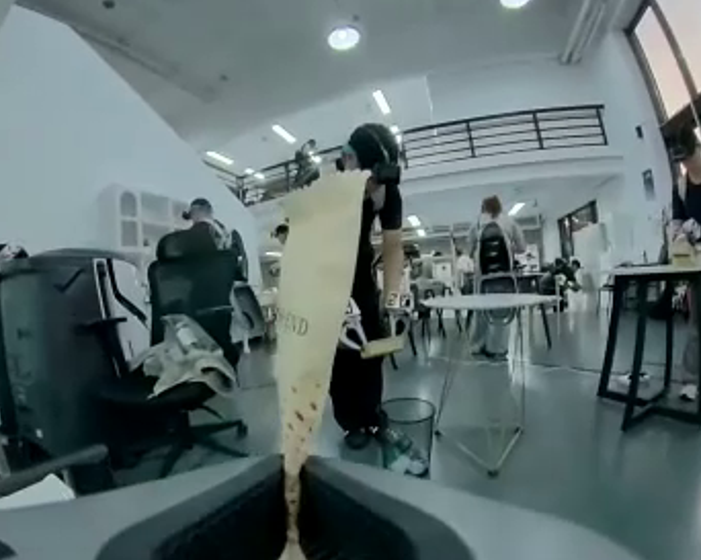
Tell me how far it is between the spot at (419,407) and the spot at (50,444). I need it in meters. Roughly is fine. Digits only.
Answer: 1.60
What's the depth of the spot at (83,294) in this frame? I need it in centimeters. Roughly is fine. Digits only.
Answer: 107
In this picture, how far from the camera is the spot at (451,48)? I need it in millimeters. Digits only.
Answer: 4968
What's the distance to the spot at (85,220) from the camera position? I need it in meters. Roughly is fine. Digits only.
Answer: 2.12
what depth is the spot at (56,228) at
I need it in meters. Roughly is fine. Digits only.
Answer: 1.85
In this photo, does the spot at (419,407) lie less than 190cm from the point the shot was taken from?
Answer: yes
